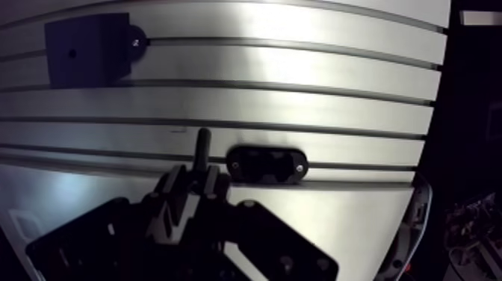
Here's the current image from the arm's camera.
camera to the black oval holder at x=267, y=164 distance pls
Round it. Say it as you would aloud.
Fourteen inches.
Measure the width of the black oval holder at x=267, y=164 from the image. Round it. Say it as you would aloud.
Two inches.
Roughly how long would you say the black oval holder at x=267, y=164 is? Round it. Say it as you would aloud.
Four inches.
